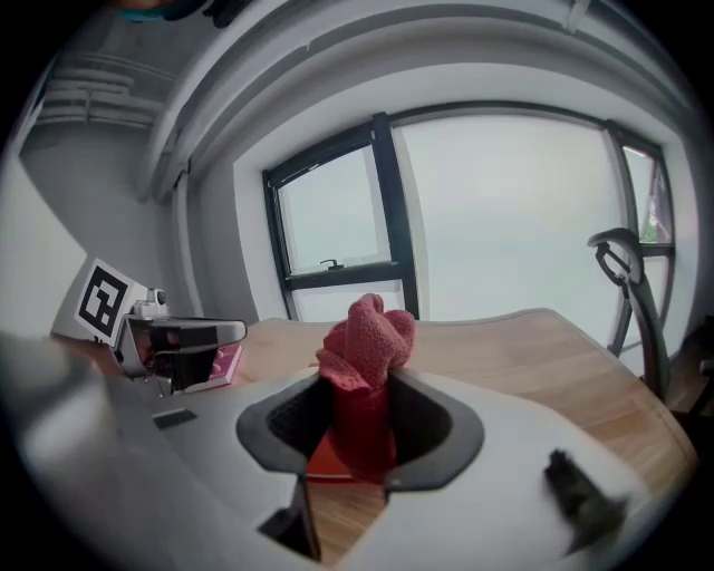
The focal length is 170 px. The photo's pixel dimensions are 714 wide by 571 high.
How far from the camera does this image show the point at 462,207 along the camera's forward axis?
2.523 feet

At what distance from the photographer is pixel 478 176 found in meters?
0.696

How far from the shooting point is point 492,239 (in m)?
0.743

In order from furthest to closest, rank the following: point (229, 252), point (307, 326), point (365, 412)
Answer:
point (229, 252), point (307, 326), point (365, 412)

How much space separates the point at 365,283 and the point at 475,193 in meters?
0.814

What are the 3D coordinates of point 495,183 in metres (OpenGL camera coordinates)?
(0.711, 0.538, -0.666)

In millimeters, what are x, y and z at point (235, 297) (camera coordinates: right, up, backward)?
(-929, -89, -1082)

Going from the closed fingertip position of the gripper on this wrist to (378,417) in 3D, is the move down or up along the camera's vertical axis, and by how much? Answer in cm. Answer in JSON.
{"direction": "down", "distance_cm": 1.9}

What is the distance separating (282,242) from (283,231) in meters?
0.090

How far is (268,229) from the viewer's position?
44.50 inches

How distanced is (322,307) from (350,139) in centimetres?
112.9

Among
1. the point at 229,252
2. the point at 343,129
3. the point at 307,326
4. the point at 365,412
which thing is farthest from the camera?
the point at 229,252

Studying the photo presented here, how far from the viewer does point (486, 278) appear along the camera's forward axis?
2.608ft

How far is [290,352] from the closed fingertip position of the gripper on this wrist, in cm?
49.5

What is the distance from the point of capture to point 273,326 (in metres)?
0.798

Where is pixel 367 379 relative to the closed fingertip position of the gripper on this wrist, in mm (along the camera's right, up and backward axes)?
(10, 5, 28)

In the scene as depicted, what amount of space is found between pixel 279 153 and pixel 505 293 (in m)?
1.659

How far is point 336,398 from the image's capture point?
79 mm

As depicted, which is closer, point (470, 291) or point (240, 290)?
point (470, 291)

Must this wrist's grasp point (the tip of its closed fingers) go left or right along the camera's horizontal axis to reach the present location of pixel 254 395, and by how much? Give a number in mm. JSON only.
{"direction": "left", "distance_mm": 36}

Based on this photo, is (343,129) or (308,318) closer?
(343,129)

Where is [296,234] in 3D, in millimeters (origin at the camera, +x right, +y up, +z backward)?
(-485, 379, -1187)

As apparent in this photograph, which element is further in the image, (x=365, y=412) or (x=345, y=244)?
(x=345, y=244)

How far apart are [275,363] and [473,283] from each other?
39.09 inches

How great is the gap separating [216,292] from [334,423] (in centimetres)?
168.4

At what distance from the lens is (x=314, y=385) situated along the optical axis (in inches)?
2.92

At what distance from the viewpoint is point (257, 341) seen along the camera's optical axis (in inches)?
24.90
